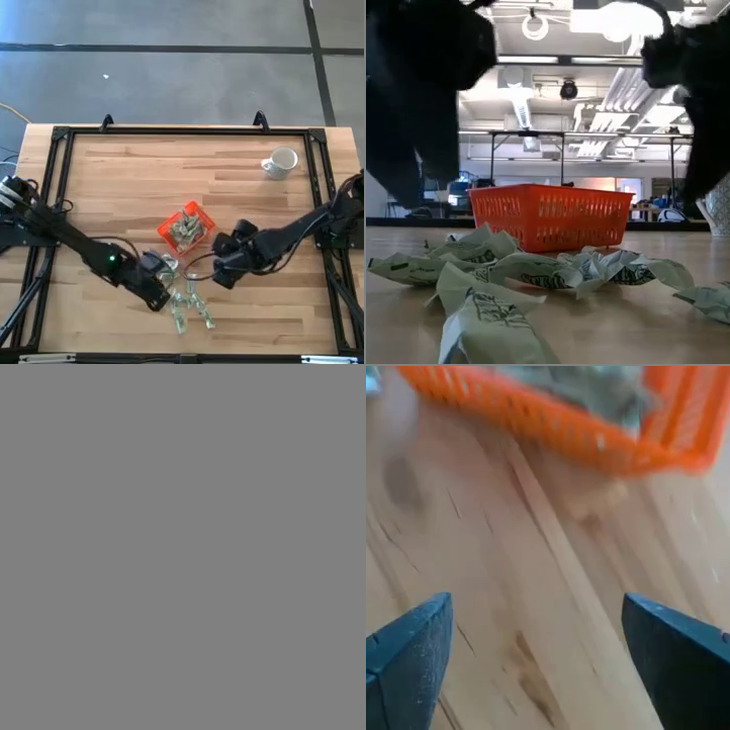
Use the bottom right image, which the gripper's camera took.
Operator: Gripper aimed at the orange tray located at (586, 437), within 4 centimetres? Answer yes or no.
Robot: no
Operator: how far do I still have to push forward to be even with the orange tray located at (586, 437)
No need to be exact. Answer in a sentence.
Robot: The along-axis distance from the fingertips to the orange tray located at (586, 437) works out to 6 centimetres.
